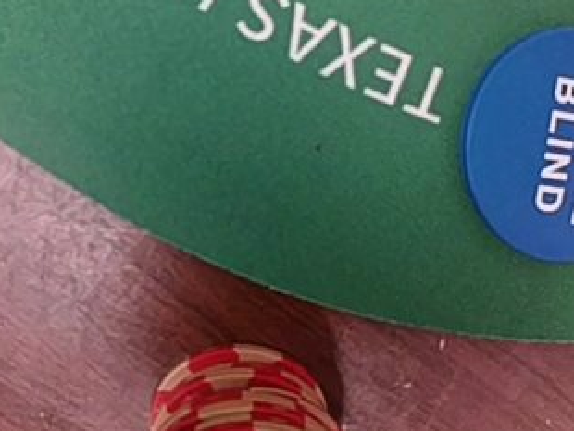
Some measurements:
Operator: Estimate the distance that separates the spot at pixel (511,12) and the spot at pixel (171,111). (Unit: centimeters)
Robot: around 7.0 centimeters
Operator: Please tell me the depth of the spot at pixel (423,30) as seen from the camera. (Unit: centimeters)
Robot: around 11.5 centimeters
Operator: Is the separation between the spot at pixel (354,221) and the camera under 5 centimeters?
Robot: no
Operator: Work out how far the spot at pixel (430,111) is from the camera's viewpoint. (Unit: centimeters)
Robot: around 11.9 centimeters
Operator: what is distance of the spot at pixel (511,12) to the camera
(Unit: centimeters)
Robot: around 11.5 centimeters
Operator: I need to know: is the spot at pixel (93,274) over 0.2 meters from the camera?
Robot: no
